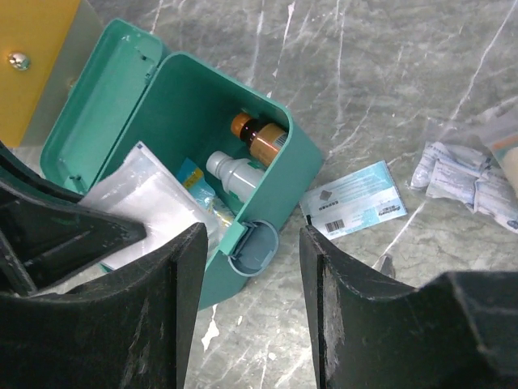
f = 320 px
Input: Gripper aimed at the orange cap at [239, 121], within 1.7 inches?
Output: no
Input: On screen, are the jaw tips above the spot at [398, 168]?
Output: no
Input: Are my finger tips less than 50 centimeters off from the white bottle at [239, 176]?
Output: yes
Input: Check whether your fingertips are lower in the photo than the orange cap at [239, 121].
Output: yes
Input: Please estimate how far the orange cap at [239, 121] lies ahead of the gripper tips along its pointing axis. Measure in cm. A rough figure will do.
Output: approximately 21 centimeters
